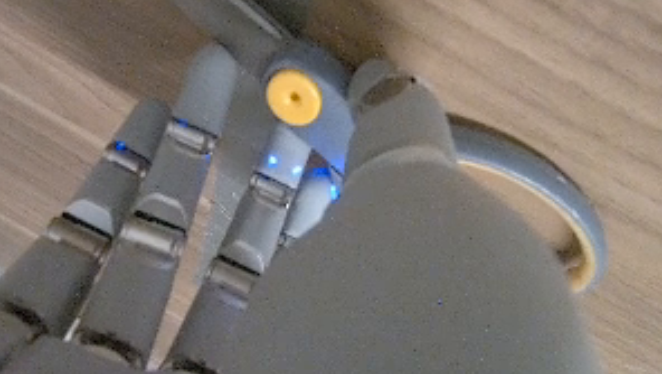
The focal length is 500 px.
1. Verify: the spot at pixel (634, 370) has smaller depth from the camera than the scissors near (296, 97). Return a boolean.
False
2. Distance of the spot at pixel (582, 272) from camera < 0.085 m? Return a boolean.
False
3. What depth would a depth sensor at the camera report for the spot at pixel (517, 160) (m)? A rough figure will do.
0.13 m.
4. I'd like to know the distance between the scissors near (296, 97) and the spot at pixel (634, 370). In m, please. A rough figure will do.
0.14 m.
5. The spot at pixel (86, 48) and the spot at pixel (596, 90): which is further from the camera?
The spot at pixel (86, 48).
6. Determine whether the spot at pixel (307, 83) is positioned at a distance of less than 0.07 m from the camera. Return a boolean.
False
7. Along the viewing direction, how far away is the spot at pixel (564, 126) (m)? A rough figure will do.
0.12 m.
